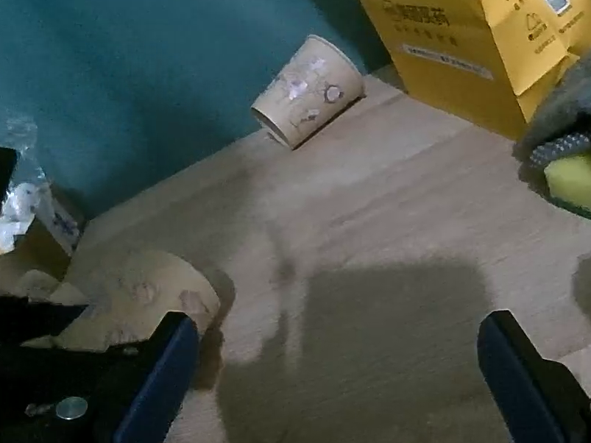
Q1. Give me the longest visible dimension of the paper cup at <317, 83>. Reply in plain English.
A1. The longest measurement of the paper cup at <317, 83> is around 3.6 inches.

Q2. How wide must the gripper open to fit around the paper cup at <317, 83>? Reply in plain English.
A2. In reality, the paper cup at <317, 83> is 2.4 inches wide.

Q3. Where along the depth axis is the paper cup at <317, 83>, counting from the camera? Reply in plain English.
A3. The distance between the camera and the paper cup at <317, 83> comes out to 14.7 inches.

Q4. distance camera the yellow sponge
Reply in plain English.
A4. The range from the camera to the yellow sponge is 7.5 inches.

